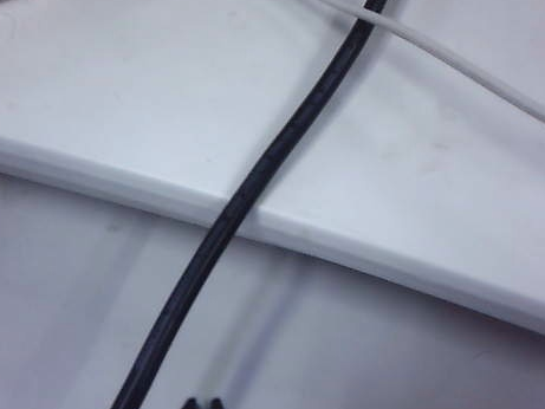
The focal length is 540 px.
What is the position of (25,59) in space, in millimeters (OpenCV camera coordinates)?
(-86, -51, 185)

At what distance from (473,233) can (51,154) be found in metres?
0.13

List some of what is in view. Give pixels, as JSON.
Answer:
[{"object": "white cable", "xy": [460, 60]}]

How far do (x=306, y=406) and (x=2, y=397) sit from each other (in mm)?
92

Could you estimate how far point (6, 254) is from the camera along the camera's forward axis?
185 mm

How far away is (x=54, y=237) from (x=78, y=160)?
0.04 meters

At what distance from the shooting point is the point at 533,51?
199 mm

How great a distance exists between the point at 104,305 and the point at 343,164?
9.1 centimetres

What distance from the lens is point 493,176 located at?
0.17 meters

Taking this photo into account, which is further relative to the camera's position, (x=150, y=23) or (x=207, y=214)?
(x=150, y=23)

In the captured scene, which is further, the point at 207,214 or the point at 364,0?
the point at 364,0

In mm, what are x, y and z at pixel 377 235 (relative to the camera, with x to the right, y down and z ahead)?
(30, 9, 155)

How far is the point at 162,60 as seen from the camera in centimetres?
18.8

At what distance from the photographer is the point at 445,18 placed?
0.21 meters

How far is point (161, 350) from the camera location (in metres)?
0.15

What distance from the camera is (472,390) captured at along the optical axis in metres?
0.17

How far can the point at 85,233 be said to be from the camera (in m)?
0.19
